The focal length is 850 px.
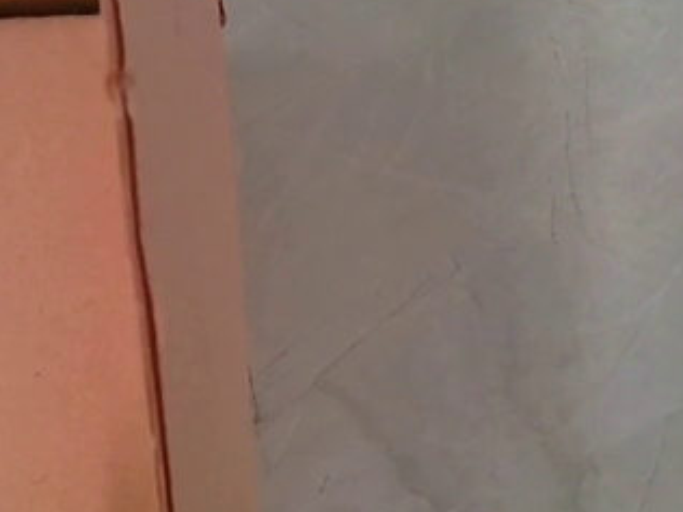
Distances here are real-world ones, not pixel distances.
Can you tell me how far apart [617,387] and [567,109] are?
0.069 metres

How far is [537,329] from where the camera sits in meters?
0.208

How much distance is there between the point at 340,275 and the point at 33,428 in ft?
0.387

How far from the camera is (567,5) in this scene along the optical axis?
196 mm

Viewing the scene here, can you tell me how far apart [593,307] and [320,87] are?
8.4cm

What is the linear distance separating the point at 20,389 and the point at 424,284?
12.9cm

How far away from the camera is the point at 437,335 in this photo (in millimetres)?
203

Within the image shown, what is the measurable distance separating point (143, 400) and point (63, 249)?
0.017m

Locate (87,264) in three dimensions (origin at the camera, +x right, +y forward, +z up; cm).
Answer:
(-2.5, 8.0, -0.1)

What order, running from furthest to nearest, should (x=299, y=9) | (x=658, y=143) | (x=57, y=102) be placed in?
(x=658, y=143), (x=299, y=9), (x=57, y=102)

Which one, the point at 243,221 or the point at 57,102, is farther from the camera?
the point at 243,221

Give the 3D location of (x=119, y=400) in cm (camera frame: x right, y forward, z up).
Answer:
(-2.2, 8.3, -1.5)

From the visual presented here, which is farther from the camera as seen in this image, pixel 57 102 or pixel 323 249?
pixel 323 249

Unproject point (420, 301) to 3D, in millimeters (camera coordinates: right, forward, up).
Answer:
(18, 200, -11)

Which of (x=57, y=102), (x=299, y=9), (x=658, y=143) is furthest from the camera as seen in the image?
(x=658, y=143)

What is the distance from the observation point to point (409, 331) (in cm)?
20.1

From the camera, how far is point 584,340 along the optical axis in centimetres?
21.1

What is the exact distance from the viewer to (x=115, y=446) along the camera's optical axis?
0.083 metres

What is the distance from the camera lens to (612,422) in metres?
0.216

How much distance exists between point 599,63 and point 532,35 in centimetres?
1.7

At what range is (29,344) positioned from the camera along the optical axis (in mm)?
80

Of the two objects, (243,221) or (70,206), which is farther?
(243,221)

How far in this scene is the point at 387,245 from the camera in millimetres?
196
